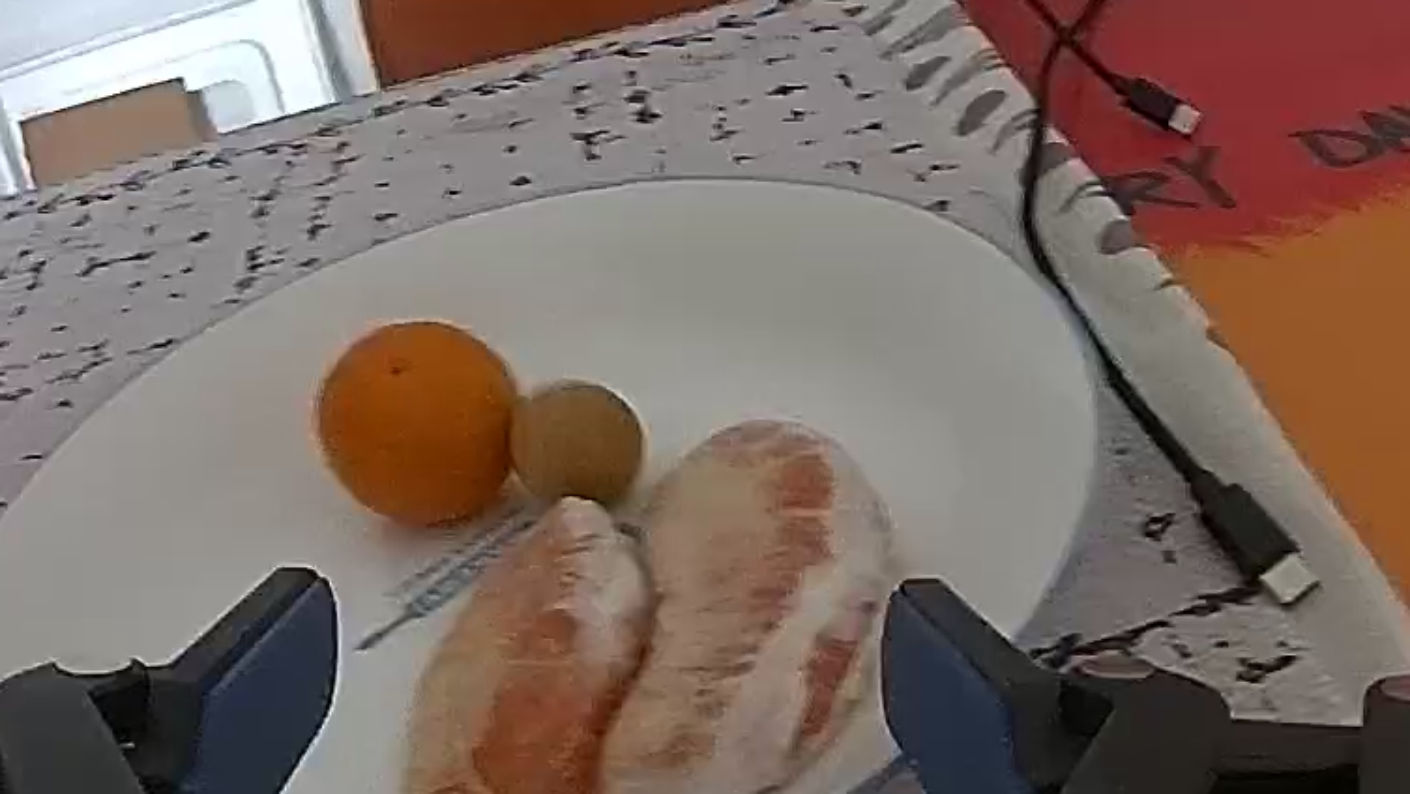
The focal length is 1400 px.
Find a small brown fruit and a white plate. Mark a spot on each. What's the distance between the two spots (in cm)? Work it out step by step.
Small brown fruit: at (581, 444), depth ≈ 26.2 cm
White plate: at (1015, 345), depth ≈ 23.9 cm
Offset in the image plane ≈ 7.9 cm
Depth offset = 26.2 - 23.9 = 2.3 cm
Total distance = √(offset in the image plane² + depth offset²) = √(7.9² + 2.3²) = 8.2 cm
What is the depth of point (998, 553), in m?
0.199
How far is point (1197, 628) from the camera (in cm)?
21.1
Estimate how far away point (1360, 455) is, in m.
0.246
